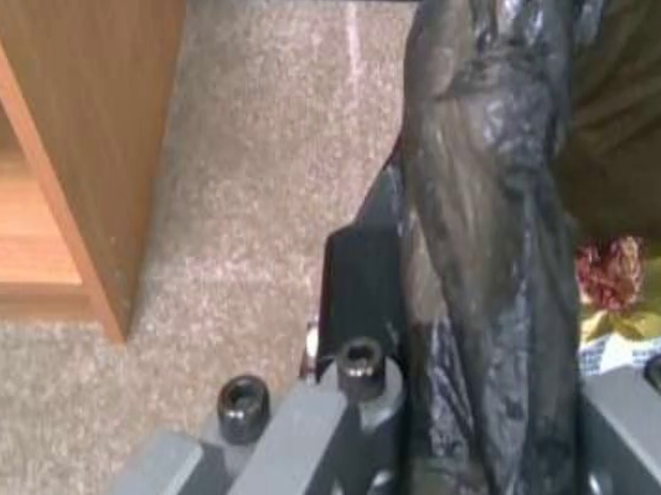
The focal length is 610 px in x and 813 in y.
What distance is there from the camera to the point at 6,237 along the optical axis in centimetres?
49.0

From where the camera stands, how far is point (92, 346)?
0.535 metres

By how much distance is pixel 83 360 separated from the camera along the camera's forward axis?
0.530 meters

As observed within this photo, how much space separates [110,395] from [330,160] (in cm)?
25.3

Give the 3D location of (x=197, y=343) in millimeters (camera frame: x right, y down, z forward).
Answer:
(-111, 59, 529)

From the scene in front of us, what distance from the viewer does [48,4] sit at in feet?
1.225

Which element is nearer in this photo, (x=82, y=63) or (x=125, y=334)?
(x=82, y=63)

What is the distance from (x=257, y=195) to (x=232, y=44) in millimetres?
157

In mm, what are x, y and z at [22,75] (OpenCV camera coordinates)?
(-173, -74, 348)

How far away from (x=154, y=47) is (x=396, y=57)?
25.3 cm

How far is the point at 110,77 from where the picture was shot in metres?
0.478

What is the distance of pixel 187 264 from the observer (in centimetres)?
56.0

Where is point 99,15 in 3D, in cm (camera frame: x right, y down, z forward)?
(-16.9, -12.9, 45.2)

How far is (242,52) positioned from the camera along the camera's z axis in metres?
0.662

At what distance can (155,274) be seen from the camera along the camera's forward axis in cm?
55.7

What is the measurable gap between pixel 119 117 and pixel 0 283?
0.424 ft

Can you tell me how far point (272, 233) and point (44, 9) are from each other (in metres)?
0.255

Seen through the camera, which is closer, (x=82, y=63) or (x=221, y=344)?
(x=82, y=63)

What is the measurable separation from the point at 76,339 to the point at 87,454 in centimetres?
8.3

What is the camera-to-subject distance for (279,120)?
24.60 inches
